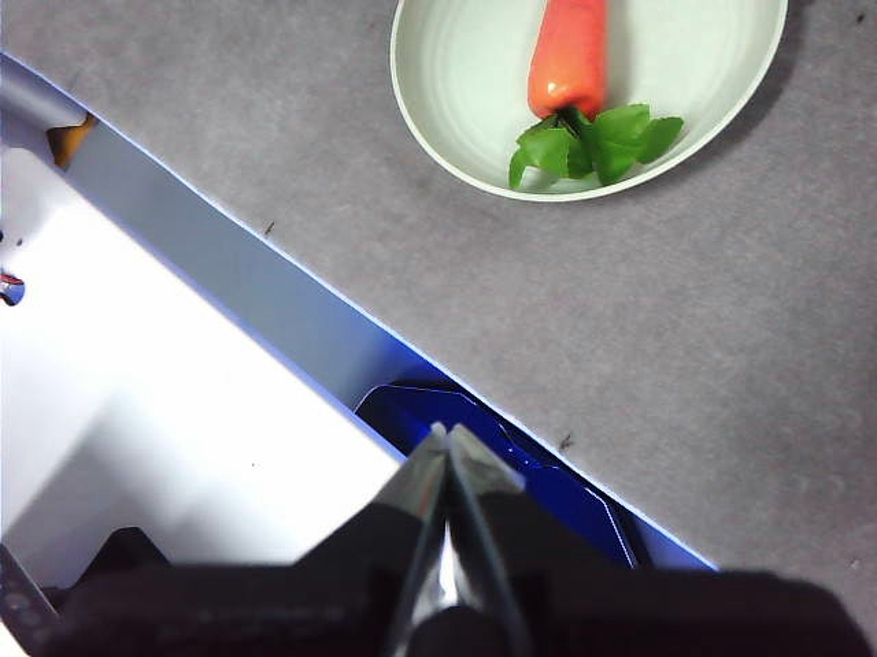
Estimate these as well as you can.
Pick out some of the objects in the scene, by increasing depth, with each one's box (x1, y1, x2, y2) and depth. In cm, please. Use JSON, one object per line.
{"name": "orange object", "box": [529, 0, 607, 119], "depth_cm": 29.7}
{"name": "orange toy carrot", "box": [508, 0, 684, 190], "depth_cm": 30.2}
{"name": "white bowl", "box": [391, 0, 788, 201], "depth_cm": 36.6}

